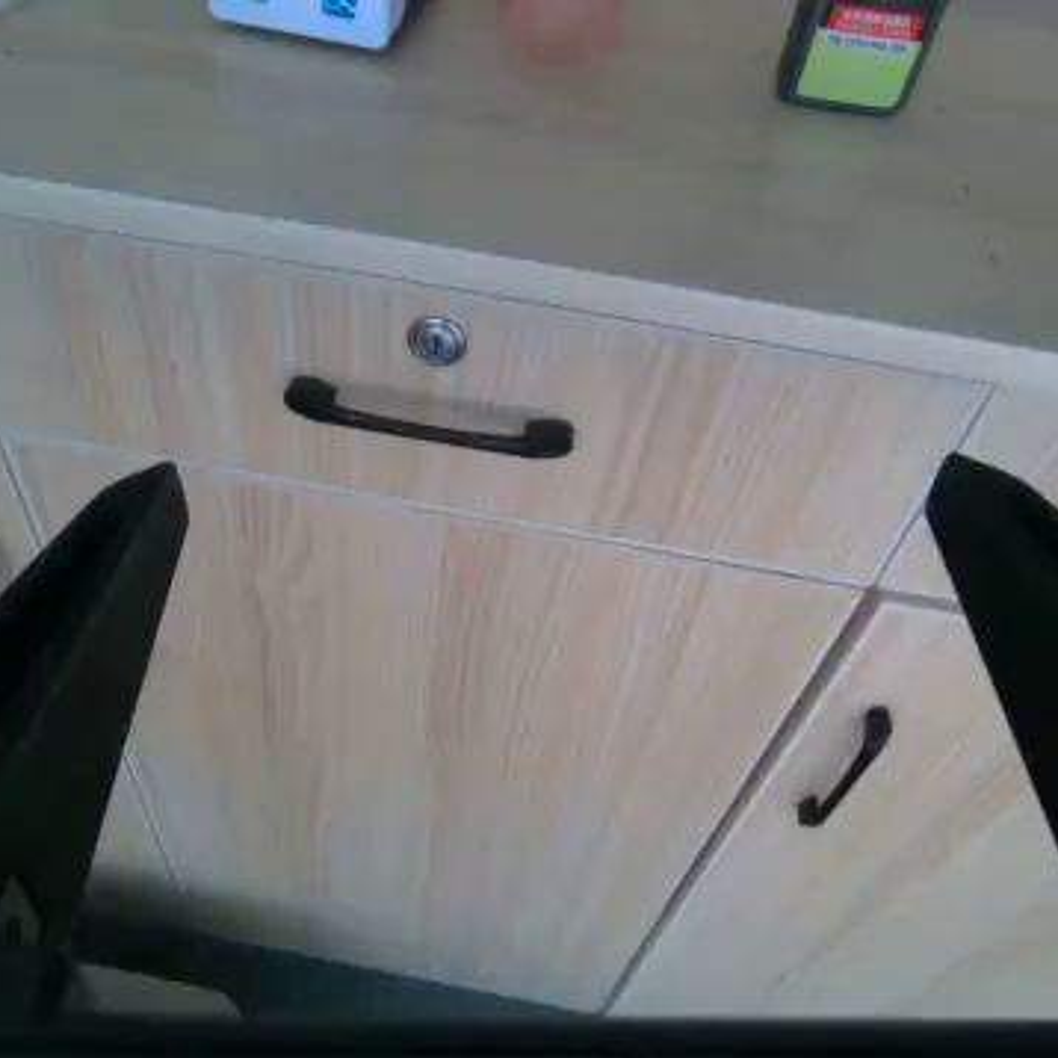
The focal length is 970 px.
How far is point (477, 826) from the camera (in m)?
0.822
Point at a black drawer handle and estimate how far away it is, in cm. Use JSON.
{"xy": [545, 441], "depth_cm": 43.1}
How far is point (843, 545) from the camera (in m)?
0.478
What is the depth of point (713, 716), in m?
0.620
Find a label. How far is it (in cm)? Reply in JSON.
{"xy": [861, 45], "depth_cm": 44.5}
